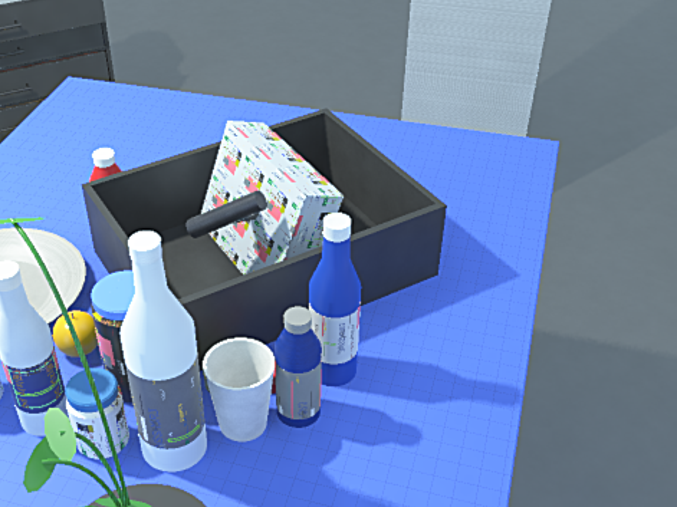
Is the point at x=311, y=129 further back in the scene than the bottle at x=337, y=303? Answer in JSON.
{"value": true}

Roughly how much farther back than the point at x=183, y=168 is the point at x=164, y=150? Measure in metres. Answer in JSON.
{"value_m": 0.22}

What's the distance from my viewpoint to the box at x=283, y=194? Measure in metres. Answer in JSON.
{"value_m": 1.14}

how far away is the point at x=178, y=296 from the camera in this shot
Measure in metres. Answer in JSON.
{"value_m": 1.22}

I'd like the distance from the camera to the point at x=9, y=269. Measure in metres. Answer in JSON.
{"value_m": 0.90}

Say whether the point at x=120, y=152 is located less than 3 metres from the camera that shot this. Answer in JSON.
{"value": true}

